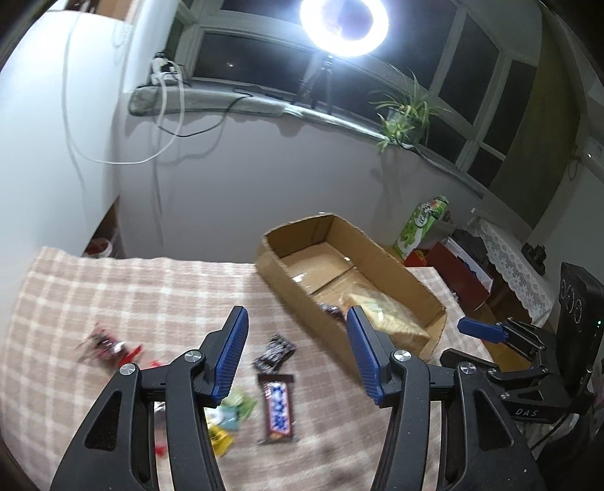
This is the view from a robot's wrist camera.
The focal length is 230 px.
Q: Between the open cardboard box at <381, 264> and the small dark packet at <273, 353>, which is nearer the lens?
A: small dark packet
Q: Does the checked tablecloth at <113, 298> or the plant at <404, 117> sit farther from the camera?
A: plant
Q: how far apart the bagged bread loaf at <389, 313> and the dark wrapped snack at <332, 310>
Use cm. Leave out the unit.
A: 6.0
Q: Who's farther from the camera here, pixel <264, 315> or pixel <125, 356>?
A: pixel <264, 315>
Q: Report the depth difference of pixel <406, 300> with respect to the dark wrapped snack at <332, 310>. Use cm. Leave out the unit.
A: 10.1
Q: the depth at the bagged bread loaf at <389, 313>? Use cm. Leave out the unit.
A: 22.0
